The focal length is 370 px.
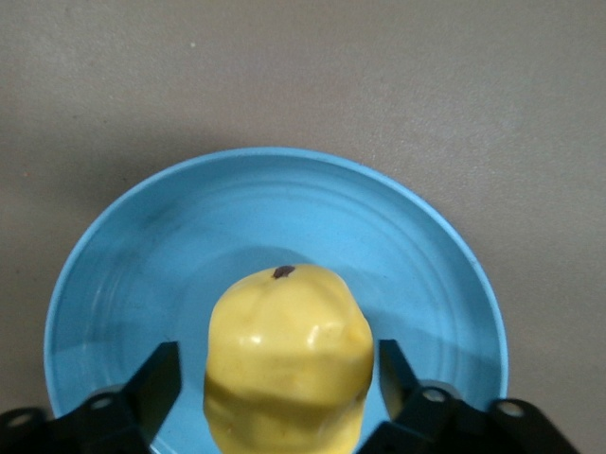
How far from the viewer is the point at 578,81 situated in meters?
0.15

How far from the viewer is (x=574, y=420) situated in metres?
0.17

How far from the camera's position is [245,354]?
12.1cm

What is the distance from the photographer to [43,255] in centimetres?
17.3

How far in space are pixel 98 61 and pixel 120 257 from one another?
0.284ft

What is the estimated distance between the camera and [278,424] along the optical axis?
0.394 feet

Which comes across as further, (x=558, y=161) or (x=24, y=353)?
(x=24, y=353)

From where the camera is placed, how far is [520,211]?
0.16 metres

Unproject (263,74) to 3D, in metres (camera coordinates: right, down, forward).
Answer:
(-0.018, -0.066, 0.157)

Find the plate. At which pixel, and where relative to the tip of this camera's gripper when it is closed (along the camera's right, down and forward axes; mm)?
(133, 273), offset (-64, -40, -4)

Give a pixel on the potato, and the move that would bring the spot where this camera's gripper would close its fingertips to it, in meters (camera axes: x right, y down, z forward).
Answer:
(290,365), offset (0.006, -0.015, -0.045)

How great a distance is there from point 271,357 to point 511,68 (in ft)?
0.49

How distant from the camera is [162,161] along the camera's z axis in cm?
16.4

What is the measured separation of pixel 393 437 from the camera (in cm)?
8.8

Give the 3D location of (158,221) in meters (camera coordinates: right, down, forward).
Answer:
(-0.062, -0.003, 0.154)

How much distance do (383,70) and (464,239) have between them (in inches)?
3.24

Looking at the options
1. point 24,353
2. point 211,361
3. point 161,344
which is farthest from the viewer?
point 24,353

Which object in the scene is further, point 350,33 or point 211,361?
point 350,33

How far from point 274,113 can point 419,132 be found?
0.209ft
